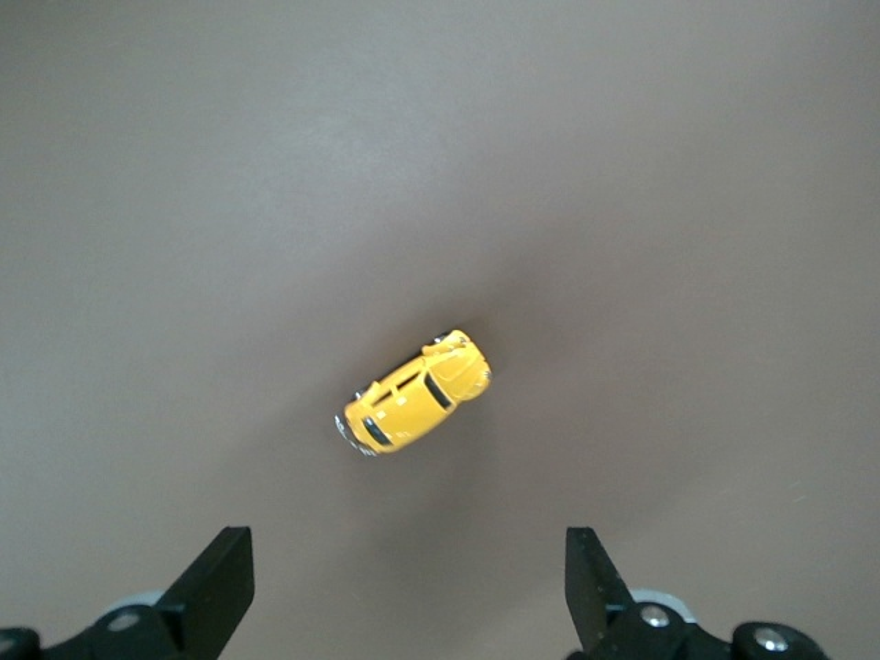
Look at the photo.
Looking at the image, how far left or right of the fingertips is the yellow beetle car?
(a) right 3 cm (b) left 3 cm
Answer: (b)
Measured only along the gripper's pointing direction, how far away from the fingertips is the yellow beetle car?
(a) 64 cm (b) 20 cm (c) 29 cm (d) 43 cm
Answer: (b)
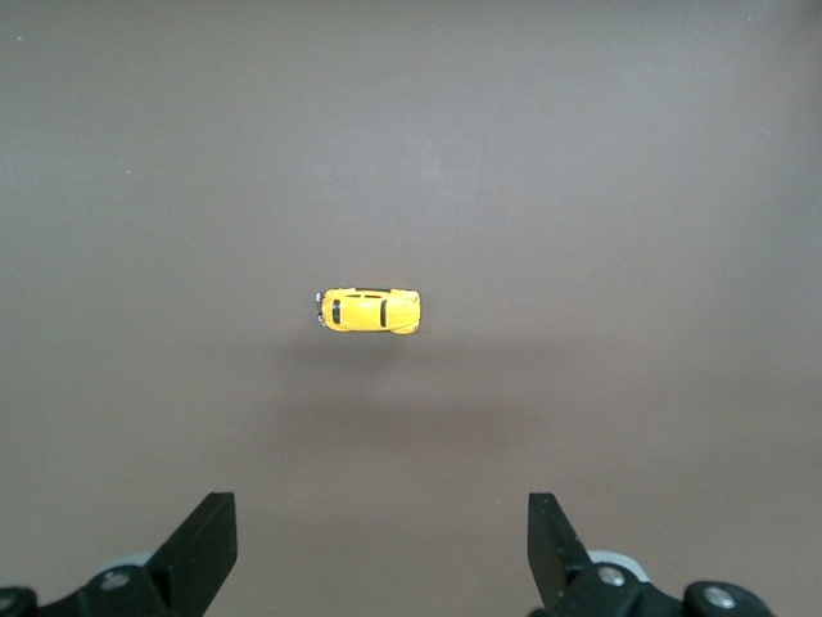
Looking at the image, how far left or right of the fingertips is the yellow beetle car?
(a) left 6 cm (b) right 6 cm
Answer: (a)
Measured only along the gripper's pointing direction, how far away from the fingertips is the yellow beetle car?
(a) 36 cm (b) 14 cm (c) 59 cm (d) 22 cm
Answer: (a)
